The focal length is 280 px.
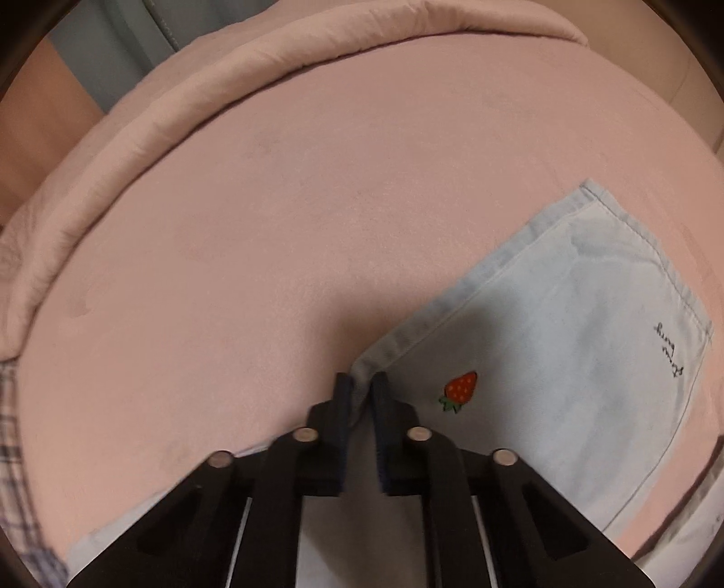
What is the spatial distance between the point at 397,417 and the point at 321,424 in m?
0.023

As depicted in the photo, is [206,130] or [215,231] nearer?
[215,231]

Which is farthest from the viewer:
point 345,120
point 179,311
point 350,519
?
point 345,120

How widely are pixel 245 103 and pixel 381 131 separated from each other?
0.158 metres

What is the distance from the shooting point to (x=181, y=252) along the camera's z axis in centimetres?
13.0

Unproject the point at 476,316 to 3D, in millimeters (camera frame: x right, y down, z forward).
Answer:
(45, 2, 102)

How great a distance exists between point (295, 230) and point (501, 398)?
0.112m

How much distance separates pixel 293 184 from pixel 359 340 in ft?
0.285

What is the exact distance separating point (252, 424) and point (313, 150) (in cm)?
13.7

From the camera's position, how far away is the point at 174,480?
0.085m

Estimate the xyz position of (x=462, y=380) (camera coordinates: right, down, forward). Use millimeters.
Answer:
(39, 27, 102)

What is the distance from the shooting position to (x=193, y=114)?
19.1cm

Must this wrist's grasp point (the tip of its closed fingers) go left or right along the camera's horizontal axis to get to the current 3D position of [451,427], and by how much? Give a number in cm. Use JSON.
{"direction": "right", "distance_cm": 3.4}

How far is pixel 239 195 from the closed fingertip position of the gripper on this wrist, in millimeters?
121

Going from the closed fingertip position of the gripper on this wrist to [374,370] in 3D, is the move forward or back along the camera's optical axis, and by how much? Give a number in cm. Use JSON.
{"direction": "back", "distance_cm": 3.3}

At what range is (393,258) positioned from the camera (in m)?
0.100

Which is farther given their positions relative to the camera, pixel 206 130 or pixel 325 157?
pixel 206 130

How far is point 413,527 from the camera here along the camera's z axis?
86 millimetres

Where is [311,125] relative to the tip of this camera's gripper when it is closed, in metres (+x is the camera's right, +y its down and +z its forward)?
(-0.033, -0.153, 0.016)

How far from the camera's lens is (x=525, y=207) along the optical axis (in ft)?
0.315

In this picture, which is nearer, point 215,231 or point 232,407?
point 232,407

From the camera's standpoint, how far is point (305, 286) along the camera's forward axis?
104mm

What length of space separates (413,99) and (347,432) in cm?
18.3

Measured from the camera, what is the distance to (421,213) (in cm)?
10.5

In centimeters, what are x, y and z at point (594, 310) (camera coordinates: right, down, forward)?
(11.0, 0.0, 9.8)

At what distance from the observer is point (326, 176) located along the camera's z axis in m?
0.124

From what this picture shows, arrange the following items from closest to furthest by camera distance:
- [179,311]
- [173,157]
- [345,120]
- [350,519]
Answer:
[350,519], [179,311], [345,120], [173,157]
